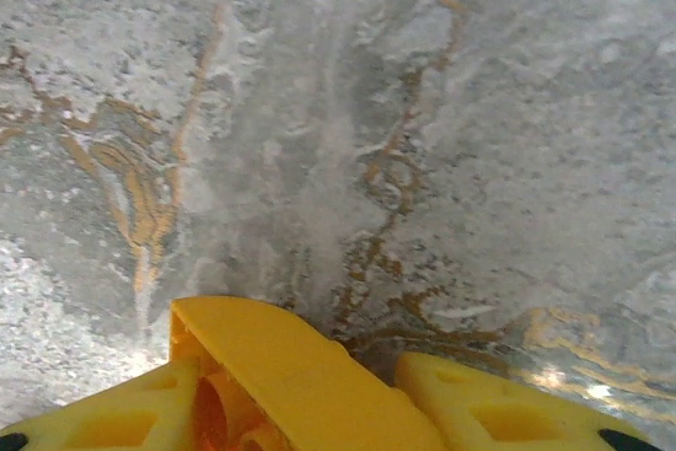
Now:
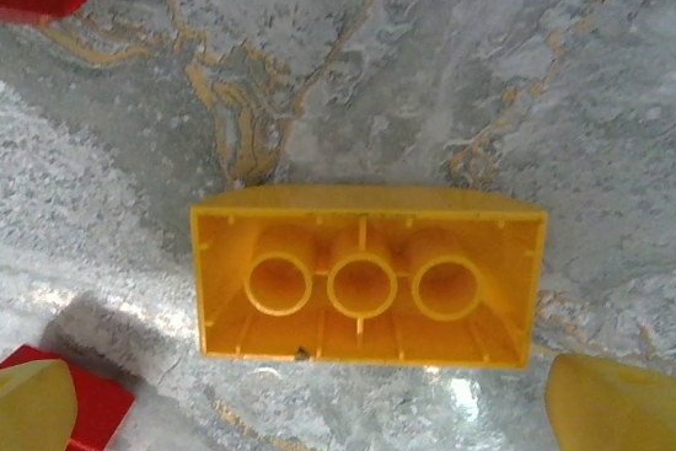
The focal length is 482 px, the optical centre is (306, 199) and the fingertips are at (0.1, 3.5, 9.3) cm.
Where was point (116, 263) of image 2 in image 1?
[54, 356]
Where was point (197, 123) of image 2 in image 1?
[86, 194]
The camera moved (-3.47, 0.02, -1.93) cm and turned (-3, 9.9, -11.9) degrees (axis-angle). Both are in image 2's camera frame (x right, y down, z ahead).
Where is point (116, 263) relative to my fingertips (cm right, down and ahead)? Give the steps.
Match in image 1: (54, 356)
Lens distortion: small
Without the rotation = (54, 356) rotated by (3, -9.9, 11.9) degrees = (-88, 276)
Disparity in x = -88 - 116 = -204 px
Pixels from centre = -88 - 306 = -394 px
Depth = (focal length * move right - pixels from centre * move ahead) / disparity = (482 * (-3.47) - (-394) * (-1.93)) / (-204) = (-1672.54 - 760.42) / (-204) = -2432.96 / (-204) = 11.9 cm
Right of the camera = (x - centre x) * depth / focal length = (116 - 306) * 11.9 / 482 = -4.7 cm
Down from the camera = (y - centre y) * depth / focal length = (263 - 199) * 11.9 / 482 = 1.6 cm
Offset = (right, down, depth) - fingertips = (-4.7, 1.6, 11.9) - (0.1, 3.5, 9.3) = (-4.8, -1.9, 2.6) cm
Between the fingers? no
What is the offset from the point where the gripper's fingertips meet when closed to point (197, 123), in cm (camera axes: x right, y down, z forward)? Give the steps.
Match in image 1: (86, 194)
Lens distortion: small
Without the rotation = (86, 194) rotated by (3, -9.9, 11.9) degrees = (-16, 108)
Disparity in x = -16 - 197 = -213 px
Pixels from centre = -16 - 306 = -322 px
Depth = (focal length * move right - pixels from centre * move ahead) / disparity = (482 * (-3.47) - (-322) * (-1.93)) / (-213) = (-1672.54 - 621.46) / (-213) = -2294 / (-213) = 10.8 cm
Right of the camera = (x - centre x) * depth / focal length = (197 - 306) * 10.8 / 482 = -2.4 cm
Down from the camera = (y - centre y) * depth / focal length = (123 - 199) * 10.8 / 482 = -1.7 cm
Offset = (right, down, depth) - fingertips = (-2.4, -1.7, 10.8) - (0.1, 3.5, 9.3) = (-2.5, -5.2, 1.5) cm
Between the fingers? no
